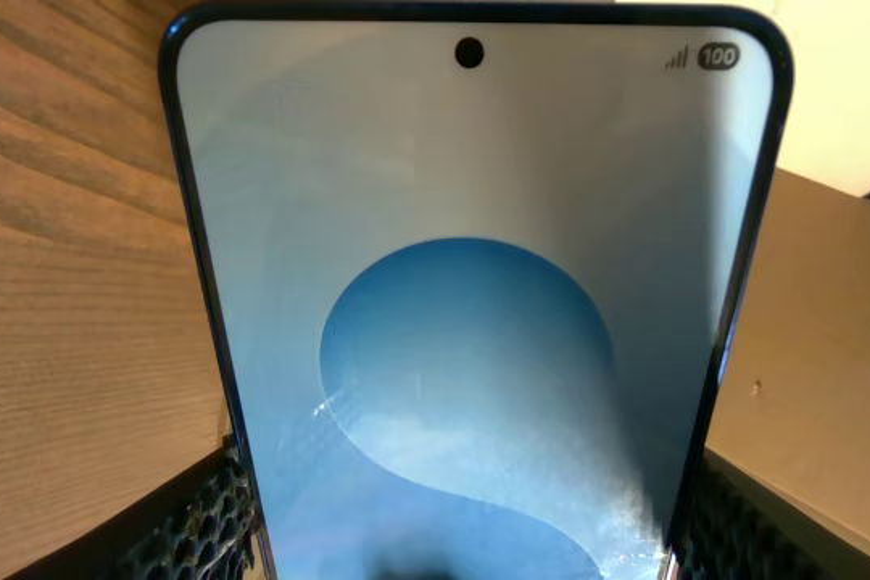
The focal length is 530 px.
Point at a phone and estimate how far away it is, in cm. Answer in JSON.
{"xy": [477, 169], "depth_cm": 6.7}
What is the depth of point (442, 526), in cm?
9.1
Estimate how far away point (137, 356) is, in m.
0.234
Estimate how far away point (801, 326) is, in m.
0.715
